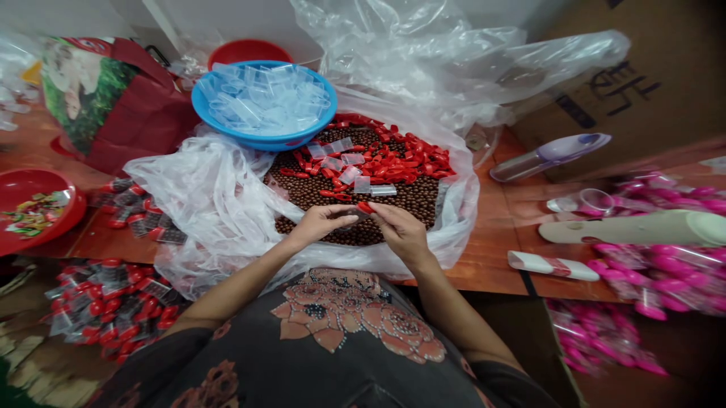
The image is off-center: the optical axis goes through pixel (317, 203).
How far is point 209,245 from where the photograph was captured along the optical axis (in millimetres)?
335

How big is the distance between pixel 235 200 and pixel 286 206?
10.4 cm

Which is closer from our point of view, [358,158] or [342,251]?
[342,251]

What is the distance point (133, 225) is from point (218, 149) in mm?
312

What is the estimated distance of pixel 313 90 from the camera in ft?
1.421

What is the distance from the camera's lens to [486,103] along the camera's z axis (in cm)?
45.7

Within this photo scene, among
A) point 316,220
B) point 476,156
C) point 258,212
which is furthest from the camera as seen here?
point 476,156

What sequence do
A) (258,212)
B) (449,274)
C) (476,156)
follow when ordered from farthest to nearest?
(476,156) > (449,274) > (258,212)

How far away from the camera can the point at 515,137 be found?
543mm

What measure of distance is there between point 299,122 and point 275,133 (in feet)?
0.216

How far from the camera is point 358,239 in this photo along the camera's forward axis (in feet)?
1.278

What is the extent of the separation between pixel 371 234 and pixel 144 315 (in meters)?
0.602

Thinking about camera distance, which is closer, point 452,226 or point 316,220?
point 316,220

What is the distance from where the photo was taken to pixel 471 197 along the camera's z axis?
380 mm

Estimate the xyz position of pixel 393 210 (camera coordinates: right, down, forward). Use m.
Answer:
(0.120, 0.014, 0.281)

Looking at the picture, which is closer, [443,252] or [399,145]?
[443,252]

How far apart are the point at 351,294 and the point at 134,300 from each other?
1.788ft

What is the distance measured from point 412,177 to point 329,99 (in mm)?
312

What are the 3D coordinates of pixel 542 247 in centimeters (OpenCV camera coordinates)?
(54.4, 13.8, 43.1)

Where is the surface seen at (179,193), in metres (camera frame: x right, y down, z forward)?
(-0.264, -0.027, 0.338)

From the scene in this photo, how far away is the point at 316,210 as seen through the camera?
0.291m

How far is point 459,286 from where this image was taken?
0.384 metres

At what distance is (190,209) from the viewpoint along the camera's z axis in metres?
0.351
